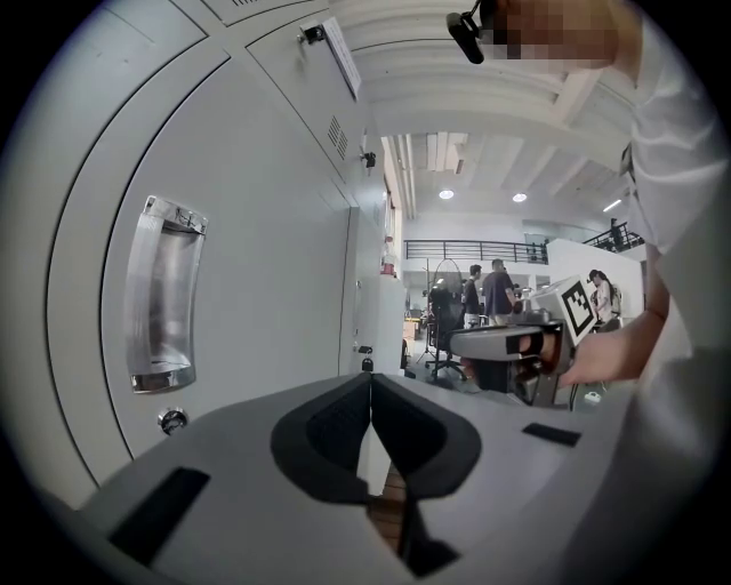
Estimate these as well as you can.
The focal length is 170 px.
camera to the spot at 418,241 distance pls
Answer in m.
Approximately 5.062 m
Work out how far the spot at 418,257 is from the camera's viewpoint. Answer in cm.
Approximately 505.9 cm
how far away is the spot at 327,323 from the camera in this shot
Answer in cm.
Approximately 25.6 cm
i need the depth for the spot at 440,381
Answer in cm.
Approximately 196.6 cm
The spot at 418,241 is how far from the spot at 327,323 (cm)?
Approximately 530.2 cm
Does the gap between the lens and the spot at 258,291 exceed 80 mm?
Yes
